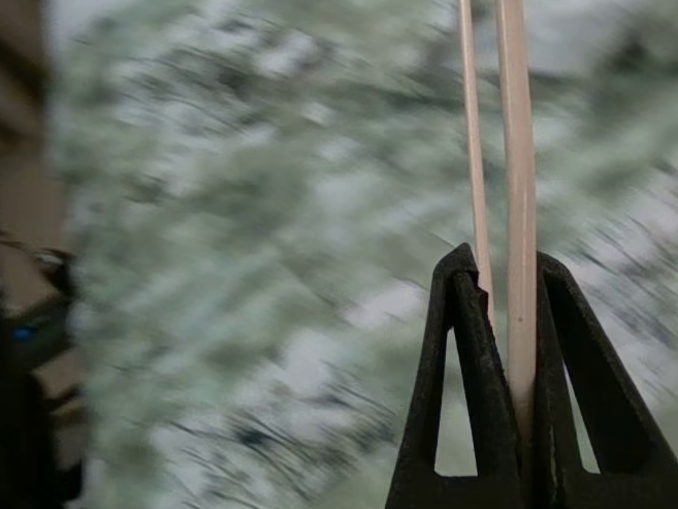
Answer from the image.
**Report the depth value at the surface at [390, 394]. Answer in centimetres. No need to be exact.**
Depth: 30cm.

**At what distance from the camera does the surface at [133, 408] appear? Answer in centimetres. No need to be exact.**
Somewhere near 37cm.

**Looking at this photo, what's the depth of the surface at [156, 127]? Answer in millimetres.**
The depth is 500mm.

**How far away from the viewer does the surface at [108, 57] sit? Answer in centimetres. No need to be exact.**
Around 56cm.

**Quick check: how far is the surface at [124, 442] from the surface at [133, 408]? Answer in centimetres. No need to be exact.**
It comes to 2cm.

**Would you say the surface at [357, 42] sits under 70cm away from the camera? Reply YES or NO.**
YES.

